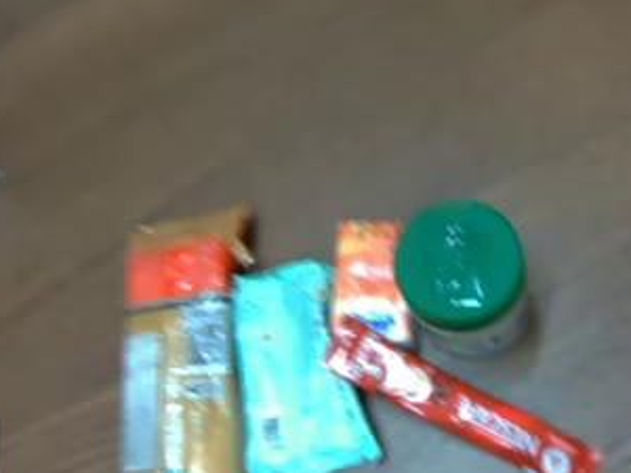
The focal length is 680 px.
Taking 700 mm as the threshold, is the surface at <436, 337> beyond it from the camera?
no
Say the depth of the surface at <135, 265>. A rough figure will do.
roughly 46 cm
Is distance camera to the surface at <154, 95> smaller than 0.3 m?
no
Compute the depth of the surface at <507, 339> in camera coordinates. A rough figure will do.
roughly 38 cm
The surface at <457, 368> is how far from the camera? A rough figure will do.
roughly 41 cm
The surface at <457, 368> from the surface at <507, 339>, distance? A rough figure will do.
roughly 4 cm
